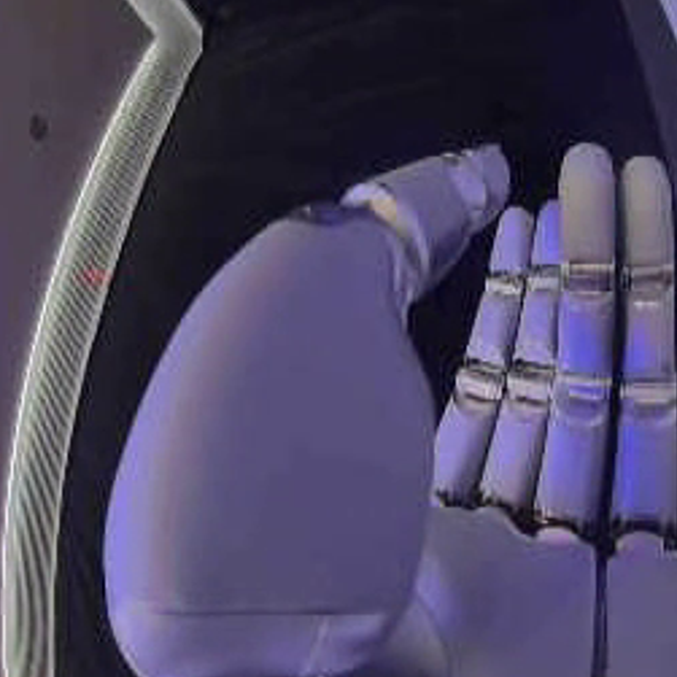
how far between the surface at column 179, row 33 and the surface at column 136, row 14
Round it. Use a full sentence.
The surface at column 179, row 33 and the surface at column 136, row 14 are 0.2 metres apart.

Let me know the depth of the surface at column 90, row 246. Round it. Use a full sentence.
The image puts the surface at column 90, row 246 at a depth of 1.2 metres.

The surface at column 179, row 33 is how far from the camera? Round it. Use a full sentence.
The surface at column 179, row 33 appears at a camera distance of 1.3 metres.

